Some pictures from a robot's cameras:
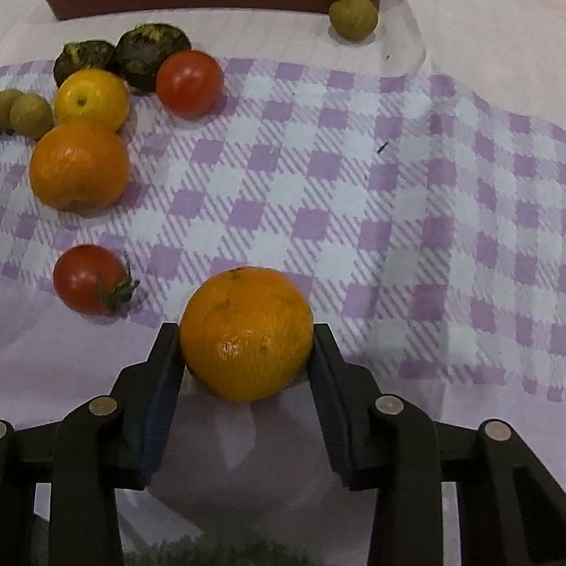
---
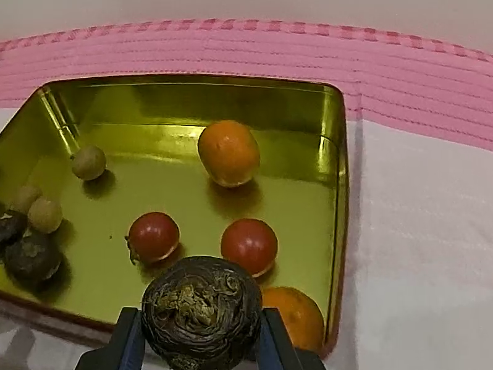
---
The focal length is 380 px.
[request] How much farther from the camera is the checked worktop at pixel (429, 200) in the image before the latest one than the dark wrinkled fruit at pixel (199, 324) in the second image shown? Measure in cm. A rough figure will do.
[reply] 3
